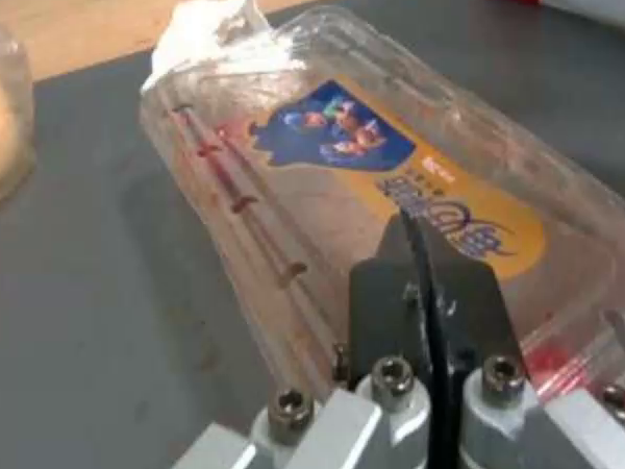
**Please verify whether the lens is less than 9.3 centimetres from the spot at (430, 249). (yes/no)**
No.

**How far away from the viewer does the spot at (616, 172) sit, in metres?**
0.22 metres.

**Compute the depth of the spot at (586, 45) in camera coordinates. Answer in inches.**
12 inches.

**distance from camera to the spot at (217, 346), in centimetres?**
17 centimetres.

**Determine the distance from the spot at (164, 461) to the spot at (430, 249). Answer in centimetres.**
8 centimetres.

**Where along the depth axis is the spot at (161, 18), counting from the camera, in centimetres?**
42 centimetres.

